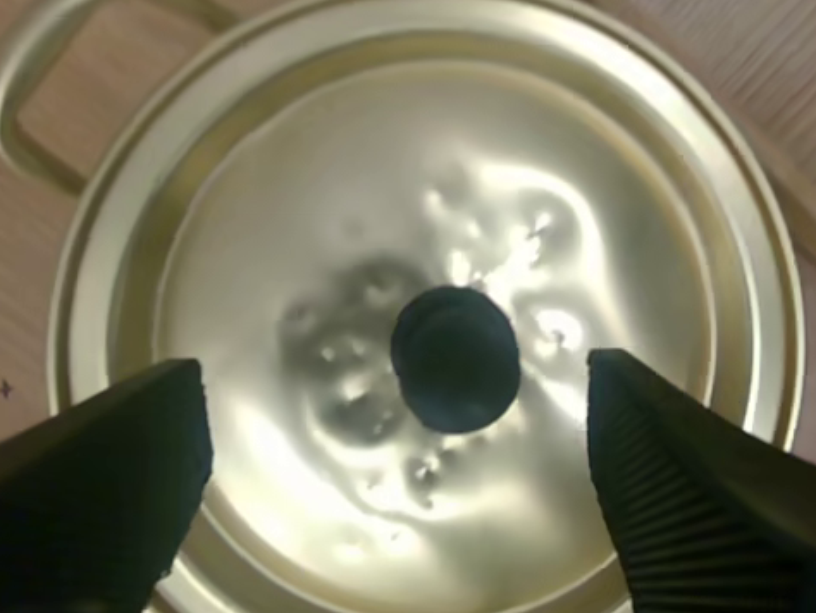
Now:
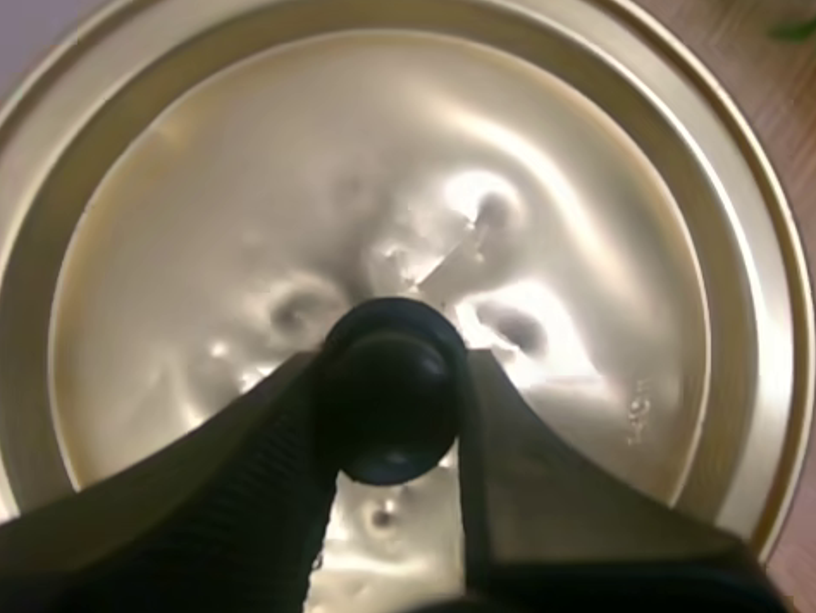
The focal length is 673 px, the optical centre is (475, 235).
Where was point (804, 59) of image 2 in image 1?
out of view
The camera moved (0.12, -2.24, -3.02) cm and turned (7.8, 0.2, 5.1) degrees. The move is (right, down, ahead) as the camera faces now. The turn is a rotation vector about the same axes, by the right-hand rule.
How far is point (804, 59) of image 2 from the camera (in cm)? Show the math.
Same point in image 1: out of view, so can't triangulate
Estimated depth ≈ 27.4 cm
